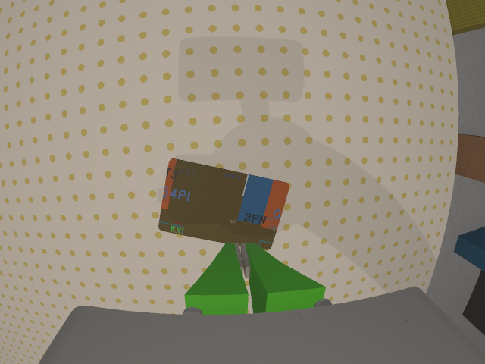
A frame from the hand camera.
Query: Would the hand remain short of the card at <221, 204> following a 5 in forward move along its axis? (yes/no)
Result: No.
